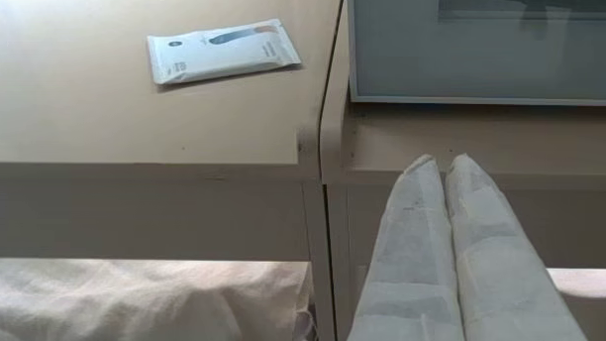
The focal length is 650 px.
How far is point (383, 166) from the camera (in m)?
0.455
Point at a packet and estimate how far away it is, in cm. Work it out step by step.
Pixel: (240, 50)
Edge pixels: (150, 61), (291, 42)
Apparent size = √((291 − 150)² + (61 − 42)²) = 142 px
Real size ≈ 12.2 cm
Distance from the camera = focal length × real size / apparent size = 650 × 12.2 / 142 = 55.8 cm
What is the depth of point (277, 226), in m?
0.495
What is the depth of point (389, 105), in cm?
51.2
